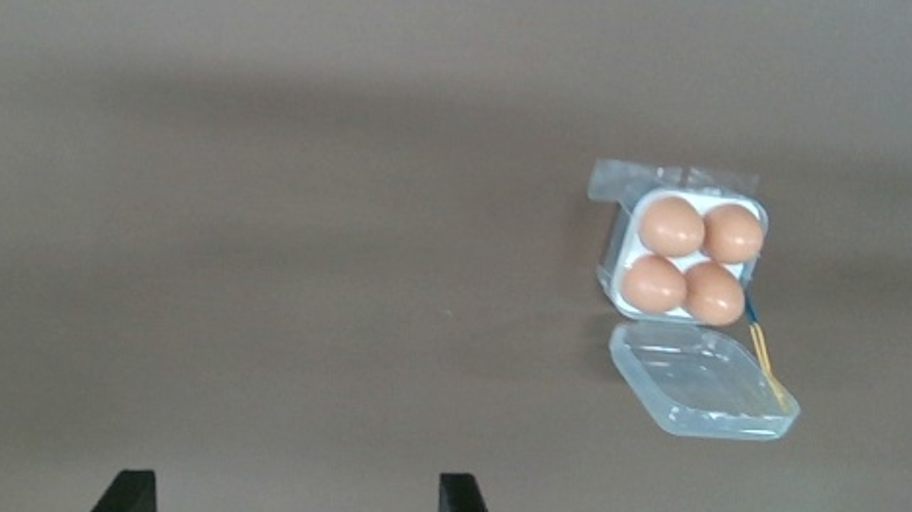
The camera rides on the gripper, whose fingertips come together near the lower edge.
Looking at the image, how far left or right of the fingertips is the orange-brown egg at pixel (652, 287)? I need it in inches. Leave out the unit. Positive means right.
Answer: 8.9
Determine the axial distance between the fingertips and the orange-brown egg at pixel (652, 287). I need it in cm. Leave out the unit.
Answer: 36.2
